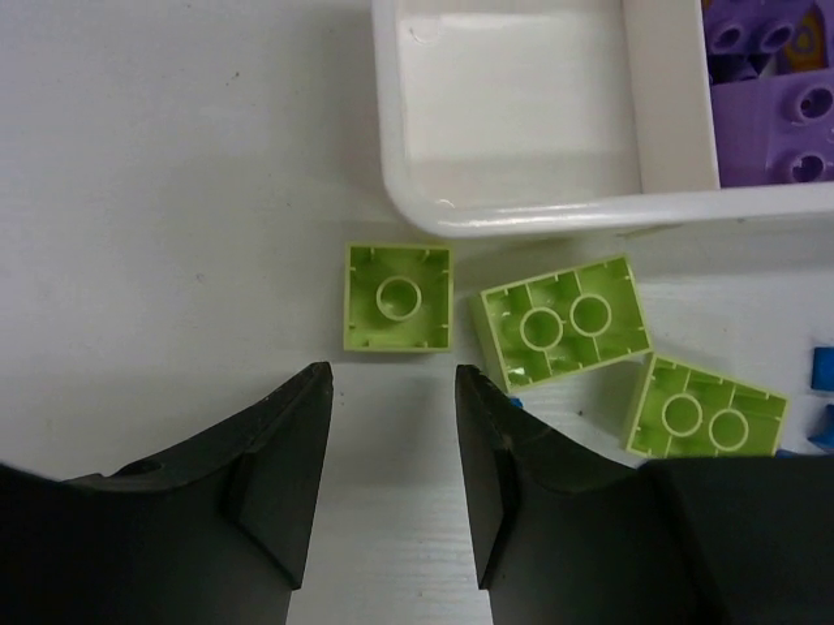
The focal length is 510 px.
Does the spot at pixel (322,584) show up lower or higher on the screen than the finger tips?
lower

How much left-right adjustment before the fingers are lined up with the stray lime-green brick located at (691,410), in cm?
9.1 cm to the right

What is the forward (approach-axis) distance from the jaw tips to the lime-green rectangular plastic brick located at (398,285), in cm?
2.2 cm

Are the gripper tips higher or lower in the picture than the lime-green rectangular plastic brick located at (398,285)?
lower

